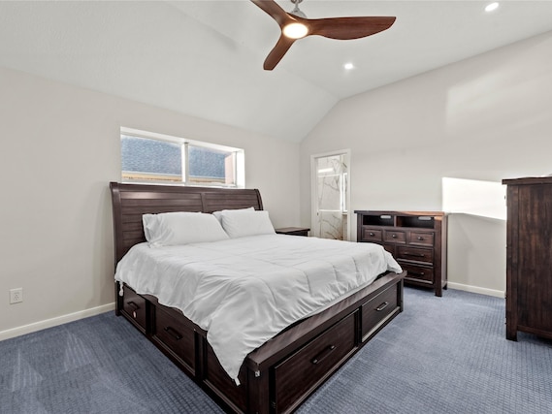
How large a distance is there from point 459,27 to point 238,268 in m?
3.21

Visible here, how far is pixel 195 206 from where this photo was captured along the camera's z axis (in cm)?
346

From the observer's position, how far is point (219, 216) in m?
3.44

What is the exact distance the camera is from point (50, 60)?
2.36m

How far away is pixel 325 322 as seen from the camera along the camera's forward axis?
1609 mm

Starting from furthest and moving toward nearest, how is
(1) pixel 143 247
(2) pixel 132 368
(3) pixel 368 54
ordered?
(3) pixel 368 54, (1) pixel 143 247, (2) pixel 132 368

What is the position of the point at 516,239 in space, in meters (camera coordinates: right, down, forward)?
(1.90, 0.26, 2.06)

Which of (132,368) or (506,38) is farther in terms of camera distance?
(506,38)

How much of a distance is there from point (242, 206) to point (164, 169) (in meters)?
1.19

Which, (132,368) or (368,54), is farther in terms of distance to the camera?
(368,54)

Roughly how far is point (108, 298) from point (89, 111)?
198cm

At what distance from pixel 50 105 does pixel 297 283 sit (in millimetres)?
2813

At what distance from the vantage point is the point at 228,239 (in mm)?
3117

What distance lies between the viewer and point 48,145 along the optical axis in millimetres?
2468

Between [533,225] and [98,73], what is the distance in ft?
13.3

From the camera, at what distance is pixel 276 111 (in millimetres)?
4187

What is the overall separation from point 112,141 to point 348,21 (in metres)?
2.59

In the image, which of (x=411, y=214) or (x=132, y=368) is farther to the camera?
(x=411, y=214)

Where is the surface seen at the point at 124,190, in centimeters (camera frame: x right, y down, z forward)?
(-166, -18, 288)

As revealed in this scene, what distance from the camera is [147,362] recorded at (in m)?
1.89

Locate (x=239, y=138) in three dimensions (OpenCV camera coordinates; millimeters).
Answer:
(-579, -1087, 4136)

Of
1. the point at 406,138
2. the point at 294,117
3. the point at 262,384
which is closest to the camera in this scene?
the point at 262,384

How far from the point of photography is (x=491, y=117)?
3.07 meters
